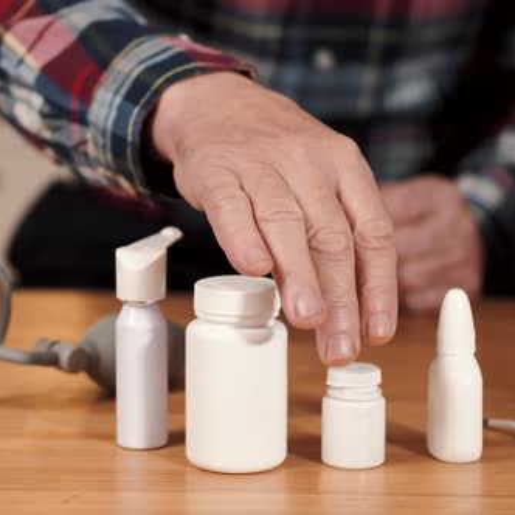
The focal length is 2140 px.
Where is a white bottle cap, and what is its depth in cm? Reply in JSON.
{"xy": [236, 300], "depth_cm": 101.1}
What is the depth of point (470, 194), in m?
1.589
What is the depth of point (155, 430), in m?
1.080
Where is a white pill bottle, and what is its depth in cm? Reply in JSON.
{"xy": [236, 377], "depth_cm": 102.1}
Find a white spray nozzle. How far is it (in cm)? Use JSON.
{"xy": [145, 267], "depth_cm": 105.8}
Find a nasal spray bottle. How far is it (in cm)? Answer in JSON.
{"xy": [143, 342], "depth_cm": 107.2}
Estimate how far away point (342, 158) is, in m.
1.083
